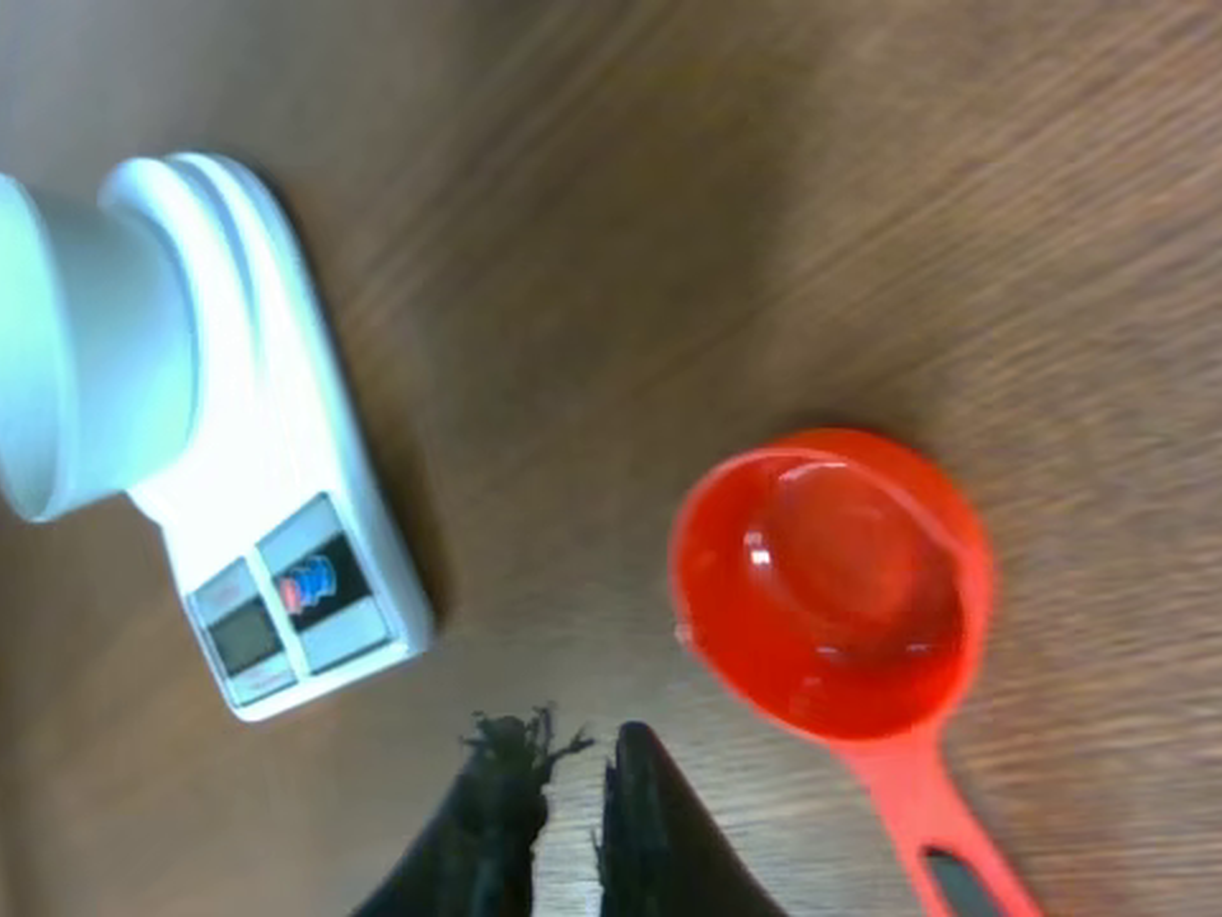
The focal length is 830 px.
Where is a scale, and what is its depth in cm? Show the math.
Location: (294, 574)
Edge pixels: (92, 207), (274, 712)
Apparent span = √((274 − 92)² + (712 − 207)²) = 537 px
True span ≈ 20.6 cm
Distance from the camera = focal length × true span / apparent span = 830 × 20.6 / 537 = 31.8 cm
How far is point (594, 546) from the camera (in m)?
0.226
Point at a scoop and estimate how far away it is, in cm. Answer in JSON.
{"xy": [831, 564], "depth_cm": 17.2}
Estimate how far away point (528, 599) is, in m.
0.247
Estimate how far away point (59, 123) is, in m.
0.480
